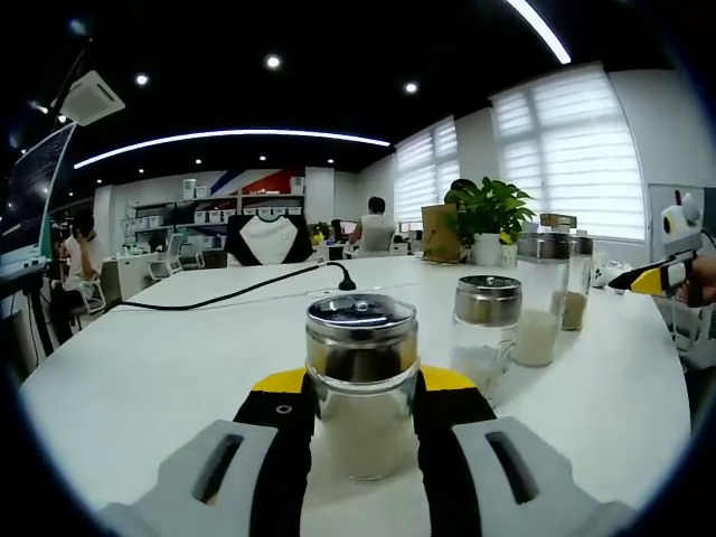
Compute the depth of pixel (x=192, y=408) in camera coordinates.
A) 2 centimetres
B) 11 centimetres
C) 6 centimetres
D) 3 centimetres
B

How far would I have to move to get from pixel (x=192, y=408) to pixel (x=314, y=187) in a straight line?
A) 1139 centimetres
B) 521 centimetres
B

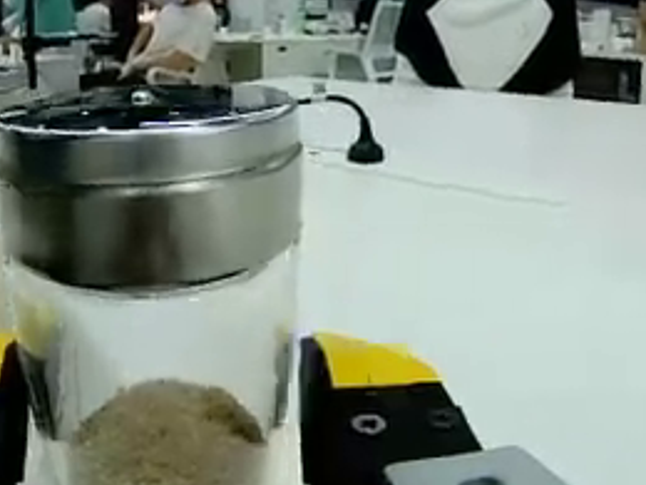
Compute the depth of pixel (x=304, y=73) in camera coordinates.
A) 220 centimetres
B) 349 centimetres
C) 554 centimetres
B

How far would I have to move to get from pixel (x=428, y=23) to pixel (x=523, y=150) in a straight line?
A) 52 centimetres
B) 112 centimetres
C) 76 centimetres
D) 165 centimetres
C

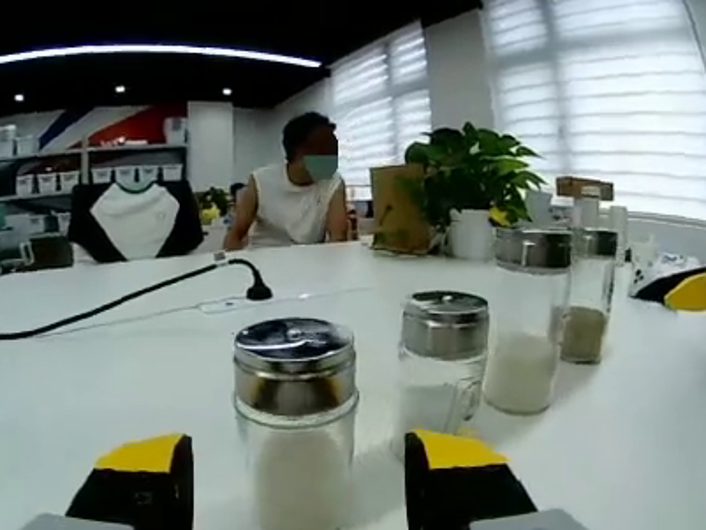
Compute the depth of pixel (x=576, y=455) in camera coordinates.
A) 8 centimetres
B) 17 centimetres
B

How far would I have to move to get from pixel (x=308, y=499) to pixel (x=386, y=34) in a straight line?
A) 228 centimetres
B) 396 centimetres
B

